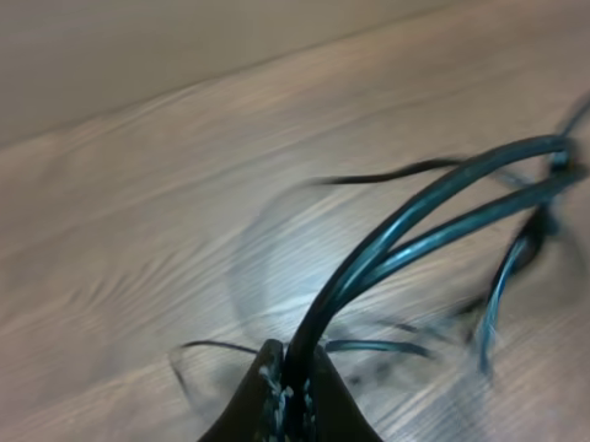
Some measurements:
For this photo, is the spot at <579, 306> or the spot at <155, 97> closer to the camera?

the spot at <579, 306>

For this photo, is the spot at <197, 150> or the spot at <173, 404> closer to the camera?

the spot at <173, 404>

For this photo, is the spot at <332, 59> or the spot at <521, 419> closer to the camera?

the spot at <521, 419>

